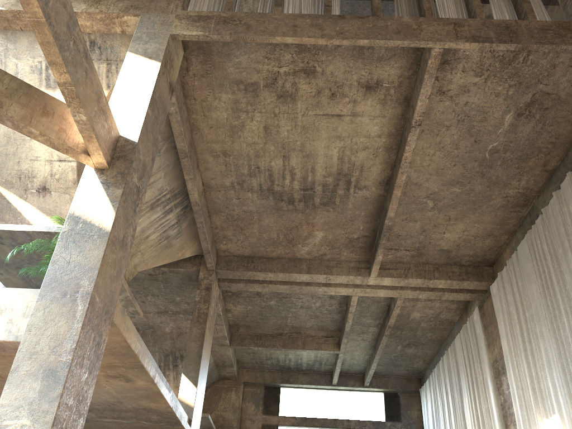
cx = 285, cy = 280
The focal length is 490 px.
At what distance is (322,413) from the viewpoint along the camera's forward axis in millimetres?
49921

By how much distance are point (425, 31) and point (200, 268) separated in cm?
878

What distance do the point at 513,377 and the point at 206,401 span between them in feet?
44.0

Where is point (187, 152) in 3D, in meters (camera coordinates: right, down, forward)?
(-2.10, -2.74, 10.47)

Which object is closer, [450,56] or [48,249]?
[48,249]

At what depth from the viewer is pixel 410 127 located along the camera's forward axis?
9603 millimetres

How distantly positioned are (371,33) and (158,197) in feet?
19.8

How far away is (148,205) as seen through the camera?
11.5 meters

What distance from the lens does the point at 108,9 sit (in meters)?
8.56

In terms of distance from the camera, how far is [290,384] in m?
22.1

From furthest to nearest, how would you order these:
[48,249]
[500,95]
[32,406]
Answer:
[500,95]
[48,249]
[32,406]

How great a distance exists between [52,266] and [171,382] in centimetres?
1370

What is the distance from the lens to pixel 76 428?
5.29 m

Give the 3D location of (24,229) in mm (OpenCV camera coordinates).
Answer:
(-4622, -911, 8670)

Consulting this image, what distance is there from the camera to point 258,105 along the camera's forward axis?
1000cm

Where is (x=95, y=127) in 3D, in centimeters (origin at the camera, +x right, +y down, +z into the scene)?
(-236, -191, 608)

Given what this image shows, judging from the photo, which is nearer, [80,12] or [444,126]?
[80,12]

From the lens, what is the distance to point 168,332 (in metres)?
18.1

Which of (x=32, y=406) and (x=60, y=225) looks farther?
(x=60, y=225)

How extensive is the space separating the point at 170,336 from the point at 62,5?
14.1 metres

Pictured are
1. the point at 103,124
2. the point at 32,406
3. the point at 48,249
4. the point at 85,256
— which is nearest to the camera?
the point at 32,406

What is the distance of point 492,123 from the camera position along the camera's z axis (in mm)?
10061

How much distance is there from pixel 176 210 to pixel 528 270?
8.76 meters
